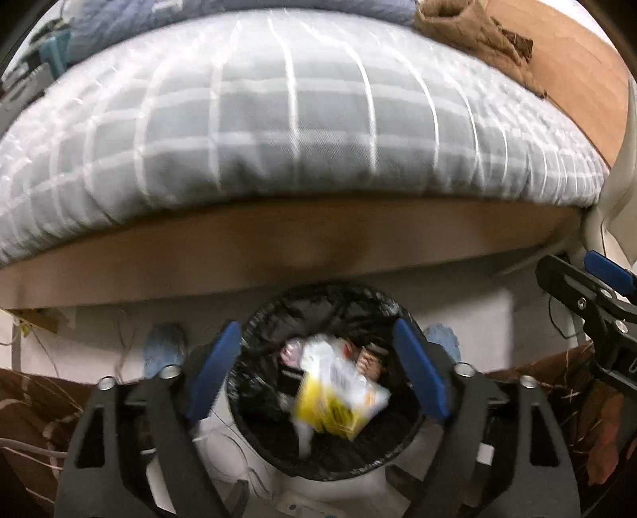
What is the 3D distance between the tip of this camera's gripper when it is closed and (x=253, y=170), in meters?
0.095

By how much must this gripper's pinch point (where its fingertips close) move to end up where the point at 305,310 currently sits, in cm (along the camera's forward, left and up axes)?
(23.3, 1.6, -3.7)

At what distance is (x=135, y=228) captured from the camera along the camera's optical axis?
169 mm

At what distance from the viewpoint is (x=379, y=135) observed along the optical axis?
0.443 feet

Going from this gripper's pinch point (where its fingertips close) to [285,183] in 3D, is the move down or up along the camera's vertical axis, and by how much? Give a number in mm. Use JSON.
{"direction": "up", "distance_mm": 84}

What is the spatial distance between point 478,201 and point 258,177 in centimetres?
24.2

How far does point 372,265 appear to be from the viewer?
1.107 feet

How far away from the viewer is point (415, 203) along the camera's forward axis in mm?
219

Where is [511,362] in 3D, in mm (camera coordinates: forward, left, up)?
(553, -633, -324)

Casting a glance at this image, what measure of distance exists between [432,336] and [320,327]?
296 mm

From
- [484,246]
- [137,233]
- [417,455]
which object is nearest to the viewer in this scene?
[137,233]

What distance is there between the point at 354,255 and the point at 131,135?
0.259 metres

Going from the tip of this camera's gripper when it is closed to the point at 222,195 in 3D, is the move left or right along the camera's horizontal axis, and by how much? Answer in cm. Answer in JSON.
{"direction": "left", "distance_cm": 5.9}

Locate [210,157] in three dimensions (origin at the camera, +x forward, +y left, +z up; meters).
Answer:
(0.121, 0.060, 0.059)

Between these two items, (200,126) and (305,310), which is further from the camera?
(305,310)

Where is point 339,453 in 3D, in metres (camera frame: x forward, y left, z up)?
(0.261, -0.032, -0.263)

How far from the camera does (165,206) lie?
0.136 meters

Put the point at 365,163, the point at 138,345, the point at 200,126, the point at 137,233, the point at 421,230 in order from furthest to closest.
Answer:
the point at 138,345 → the point at 421,230 → the point at 137,233 → the point at 365,163 → the point at 200,126

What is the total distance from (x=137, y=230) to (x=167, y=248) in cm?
4.0

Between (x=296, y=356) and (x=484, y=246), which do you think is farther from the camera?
(x=296, y=356)

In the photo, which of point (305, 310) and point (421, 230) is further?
point (305, 310)

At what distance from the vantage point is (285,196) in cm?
18.5

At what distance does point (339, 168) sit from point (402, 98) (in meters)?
0.069

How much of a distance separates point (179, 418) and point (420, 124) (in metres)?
0.195

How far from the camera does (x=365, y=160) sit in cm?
14.2

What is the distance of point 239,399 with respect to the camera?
0.859 feet

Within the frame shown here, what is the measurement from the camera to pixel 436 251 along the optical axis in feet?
1.108
